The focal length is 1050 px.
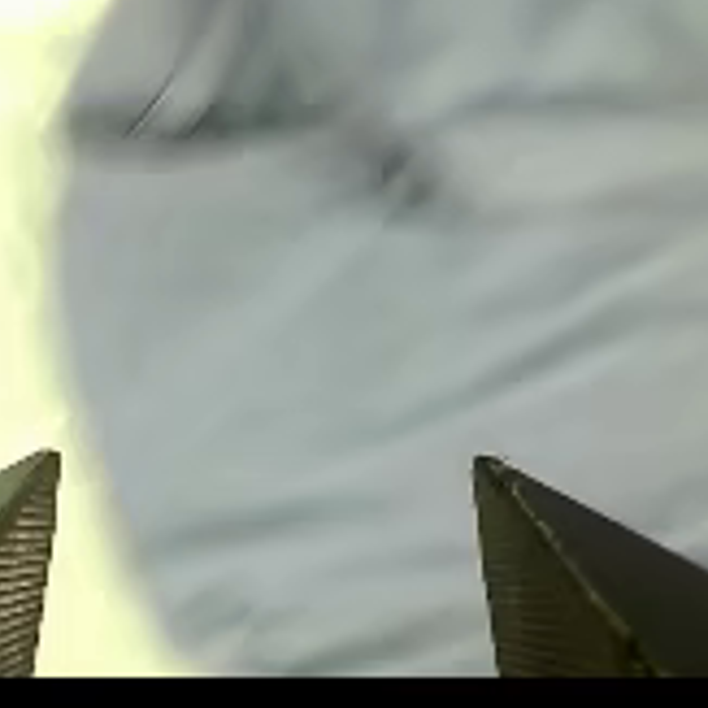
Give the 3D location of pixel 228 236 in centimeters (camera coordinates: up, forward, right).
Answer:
(2.9, 25.5, -3.1)

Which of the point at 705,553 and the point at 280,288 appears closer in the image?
the point at 280,288

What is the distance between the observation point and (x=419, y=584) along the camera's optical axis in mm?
353

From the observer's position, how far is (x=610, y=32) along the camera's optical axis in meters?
0.256

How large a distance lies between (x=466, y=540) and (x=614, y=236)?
114 mm

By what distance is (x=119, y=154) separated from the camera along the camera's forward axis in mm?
234

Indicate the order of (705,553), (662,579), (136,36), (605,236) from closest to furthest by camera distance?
(662,579) < (136,36) < (605,236) < (705,553)

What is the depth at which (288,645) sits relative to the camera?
350 millimetres

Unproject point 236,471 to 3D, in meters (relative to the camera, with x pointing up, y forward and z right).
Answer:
(-0.034, 0.300, -0.034)

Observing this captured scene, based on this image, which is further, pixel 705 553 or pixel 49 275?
pixel 705 553

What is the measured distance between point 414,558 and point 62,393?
13.6cm

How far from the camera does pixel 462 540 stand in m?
0.347

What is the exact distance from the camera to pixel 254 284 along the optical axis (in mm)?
266

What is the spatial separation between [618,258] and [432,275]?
0.185ft

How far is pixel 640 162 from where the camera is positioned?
0.282 m

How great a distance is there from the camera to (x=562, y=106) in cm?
26.4

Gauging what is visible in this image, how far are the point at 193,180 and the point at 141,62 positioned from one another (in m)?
0.031

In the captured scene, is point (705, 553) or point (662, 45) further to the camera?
point (705, 553)

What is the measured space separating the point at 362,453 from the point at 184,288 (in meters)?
0.083

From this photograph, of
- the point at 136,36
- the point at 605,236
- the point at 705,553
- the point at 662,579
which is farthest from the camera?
the point at 705,553

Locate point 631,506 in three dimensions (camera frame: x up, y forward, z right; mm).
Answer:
(-52, 363, 94)

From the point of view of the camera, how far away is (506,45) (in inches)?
9.81

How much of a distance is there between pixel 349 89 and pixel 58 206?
7.3 centimetres
